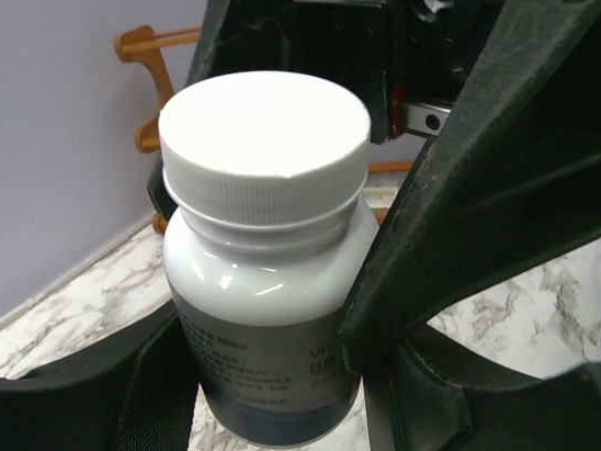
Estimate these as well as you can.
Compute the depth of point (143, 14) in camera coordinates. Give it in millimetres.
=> approximately 734 millimetres
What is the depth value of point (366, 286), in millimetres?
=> approximately 83 millimetres
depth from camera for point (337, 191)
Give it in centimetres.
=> approximately 7.2 centimetres
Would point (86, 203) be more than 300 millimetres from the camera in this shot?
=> yes
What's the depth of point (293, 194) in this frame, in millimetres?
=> approximately 68 millimetres
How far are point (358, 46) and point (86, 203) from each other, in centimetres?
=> approximately 68.6 centimetres
